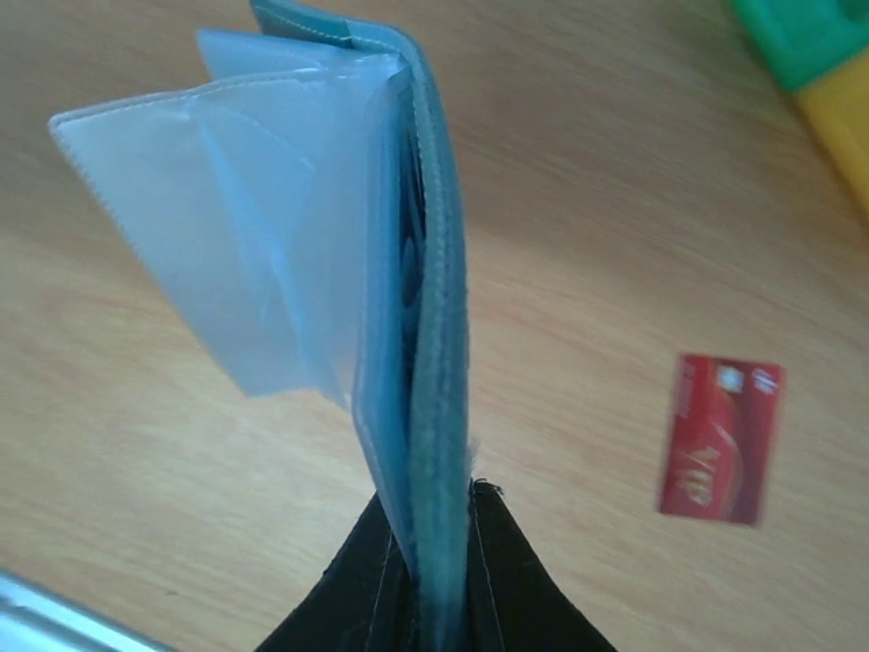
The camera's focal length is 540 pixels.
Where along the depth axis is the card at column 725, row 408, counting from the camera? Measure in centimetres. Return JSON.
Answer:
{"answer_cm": 27}
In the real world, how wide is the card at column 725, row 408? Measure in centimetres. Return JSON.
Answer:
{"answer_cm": 5}
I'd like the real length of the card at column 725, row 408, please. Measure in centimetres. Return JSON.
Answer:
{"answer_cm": 8}
